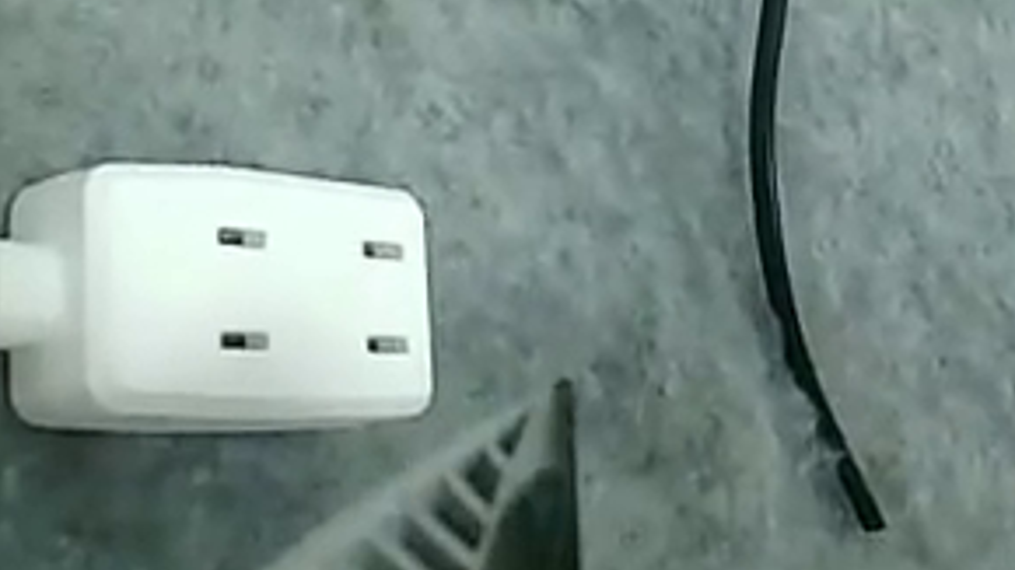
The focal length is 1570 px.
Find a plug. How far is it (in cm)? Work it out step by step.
Location: (159, 298)
Endpoints: (194, 166), (194, 428)
Span in the image = 428 - 166 = 262 px
Real span ≈ 2.9 cm
Distance from the camera = focal length × real span / span in the image = 1570 × 2.9 / 262 = 17.4 cm
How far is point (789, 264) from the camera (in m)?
0.316
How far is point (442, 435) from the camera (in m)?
0.225
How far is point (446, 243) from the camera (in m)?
0.236
